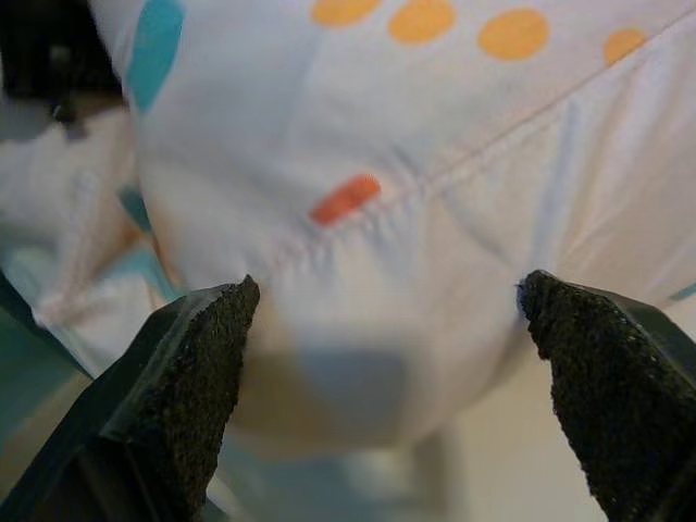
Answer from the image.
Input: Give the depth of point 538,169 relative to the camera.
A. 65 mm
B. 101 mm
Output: B. 101 mm
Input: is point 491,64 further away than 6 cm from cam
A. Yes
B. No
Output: A. Yes
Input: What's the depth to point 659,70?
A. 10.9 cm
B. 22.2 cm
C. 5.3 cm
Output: A. 10.9 cm
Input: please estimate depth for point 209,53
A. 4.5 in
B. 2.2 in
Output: A. 4.5 in
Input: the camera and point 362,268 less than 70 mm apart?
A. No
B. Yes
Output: A. No
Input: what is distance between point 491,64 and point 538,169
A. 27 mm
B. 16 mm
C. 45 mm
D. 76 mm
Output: A. 27 mm
